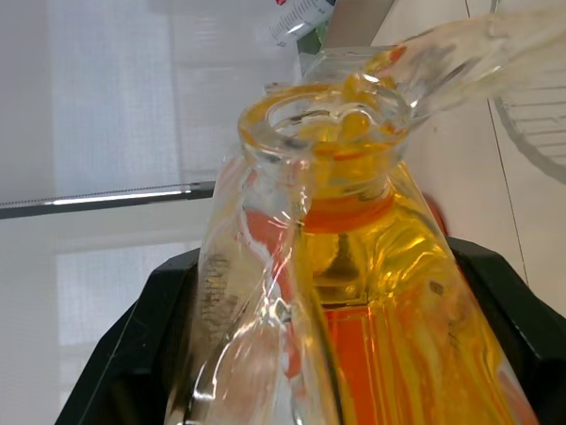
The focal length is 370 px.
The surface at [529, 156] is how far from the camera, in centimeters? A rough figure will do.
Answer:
19 centimeters.
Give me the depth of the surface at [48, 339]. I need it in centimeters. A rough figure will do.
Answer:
64 centimeters.
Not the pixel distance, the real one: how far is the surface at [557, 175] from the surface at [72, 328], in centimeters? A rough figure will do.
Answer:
72 centimeters.
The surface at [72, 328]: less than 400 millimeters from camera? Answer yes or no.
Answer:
No.
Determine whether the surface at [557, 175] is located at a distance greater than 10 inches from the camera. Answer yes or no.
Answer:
No.
